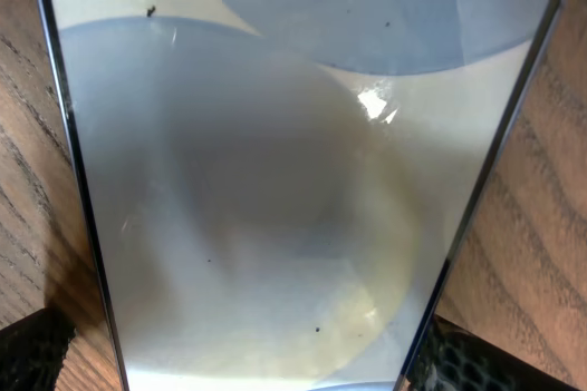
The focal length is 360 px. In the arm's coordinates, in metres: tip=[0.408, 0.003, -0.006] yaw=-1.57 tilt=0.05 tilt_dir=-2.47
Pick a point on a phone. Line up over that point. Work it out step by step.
Phone: pixel (288, 126)
Going straight down, the gripper lands at: (237, 329)
Offset right in the picture: about 0.009 m
Offset up in the picture: about 0.055 m
Picture right, in the arm's axes = (cos(yaw), sin(yaw)) = (cos(-1.57), sin(-1.57)) = (0.001, -1.000)
Picture up, in the arm's axes = (-sin(yaw), cos(yaw)) = (1.000, 0.001)
Move = offset right * picture right + offset up * picture up = 0.009 * (0.001, -1.000) + 0.055 * (1.000, 0.001) = (0.055, -0.009) m
New position = tip + move = (0.408, 0.003) + (0.055, -0.009) = (0.463, -0.006) m
Length of the move = sqrt(0.055^2 + (-0.009)^2) = 0.056 m
Lined up to begin with (within 0.02 m)? 0.056 >= 0.02, so no
